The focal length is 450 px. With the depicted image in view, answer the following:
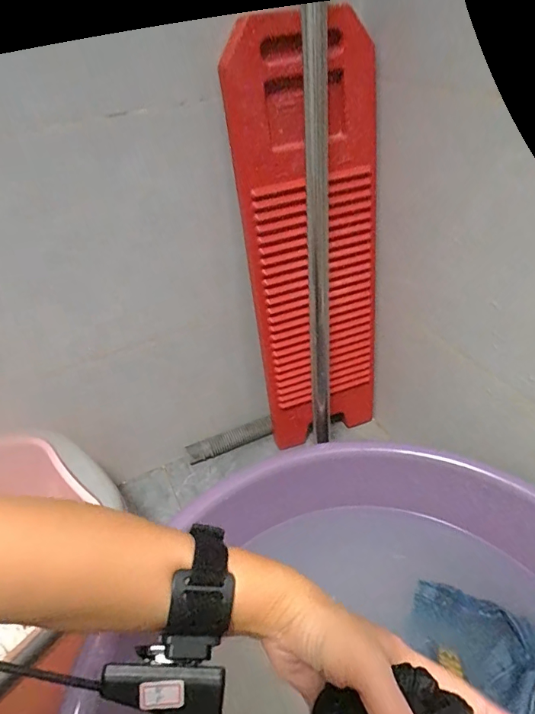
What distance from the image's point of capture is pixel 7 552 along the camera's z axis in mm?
222

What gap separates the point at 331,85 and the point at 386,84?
0.083 m

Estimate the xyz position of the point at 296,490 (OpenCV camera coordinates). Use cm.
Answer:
(3.8, 17.3, 58.3)

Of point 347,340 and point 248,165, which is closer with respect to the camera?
point 248,165

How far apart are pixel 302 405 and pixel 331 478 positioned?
0.199 m

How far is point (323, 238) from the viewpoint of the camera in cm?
49.2

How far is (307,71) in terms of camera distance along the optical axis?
1.337ft

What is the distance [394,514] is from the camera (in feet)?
1.909

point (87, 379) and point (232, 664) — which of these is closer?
point (232, 664)

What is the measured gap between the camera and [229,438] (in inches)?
33.00

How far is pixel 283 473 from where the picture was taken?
574 mm

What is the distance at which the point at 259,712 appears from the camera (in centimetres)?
44.8

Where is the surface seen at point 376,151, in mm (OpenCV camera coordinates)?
(142, -267, 590)

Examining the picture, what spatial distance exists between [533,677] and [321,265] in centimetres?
47.7

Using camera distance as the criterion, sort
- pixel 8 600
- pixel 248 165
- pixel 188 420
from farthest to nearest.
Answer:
1. pixel 188 420
2. pixel 248 165
3. pixel 8 600

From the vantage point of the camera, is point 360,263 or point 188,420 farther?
point 188,420

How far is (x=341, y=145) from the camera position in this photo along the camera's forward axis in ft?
1.859

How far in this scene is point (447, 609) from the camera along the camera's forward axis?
52.0 centimetres

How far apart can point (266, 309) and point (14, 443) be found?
1.300 feet

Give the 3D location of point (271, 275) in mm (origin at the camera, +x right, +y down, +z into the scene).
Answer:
(6, -111, 620)

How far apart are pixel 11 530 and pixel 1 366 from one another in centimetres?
50.9

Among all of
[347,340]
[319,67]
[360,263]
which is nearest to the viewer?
[319,67]

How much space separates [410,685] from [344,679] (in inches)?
1.37
